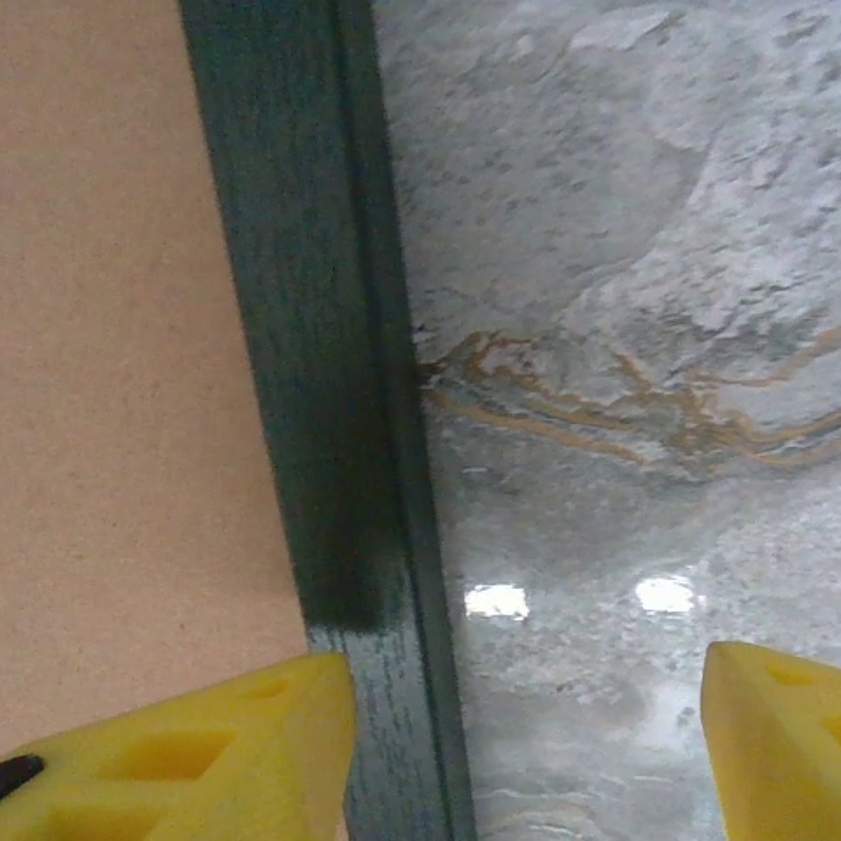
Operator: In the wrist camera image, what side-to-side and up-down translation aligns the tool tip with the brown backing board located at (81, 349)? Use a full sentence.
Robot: In its own frame, the gripper should go toward the brown backing board located at (81, 349) by 3.0 in left and 1.3 in up.
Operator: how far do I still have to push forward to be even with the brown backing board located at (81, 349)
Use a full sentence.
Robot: Looking down the gripper's axis, the fingertips are behind the brown backing board located at (81, 349) by 1.6 in.
